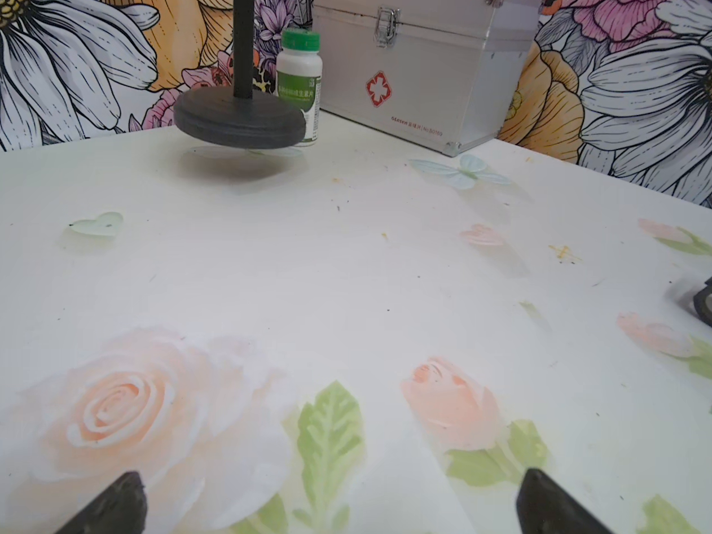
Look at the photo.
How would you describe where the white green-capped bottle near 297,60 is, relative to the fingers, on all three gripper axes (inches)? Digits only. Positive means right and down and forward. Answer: -1.6, -3.9, +15.7
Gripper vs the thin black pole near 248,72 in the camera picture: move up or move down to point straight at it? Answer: up
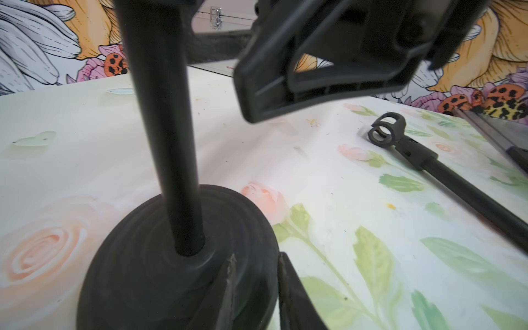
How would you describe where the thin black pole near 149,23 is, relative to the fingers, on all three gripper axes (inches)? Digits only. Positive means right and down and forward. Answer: -1.0, -3.8, -0.3
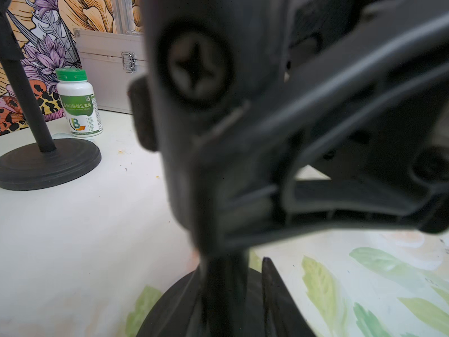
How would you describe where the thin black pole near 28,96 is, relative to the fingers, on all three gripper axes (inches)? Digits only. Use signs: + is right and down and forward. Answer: -10.2, -2.0, +7.1
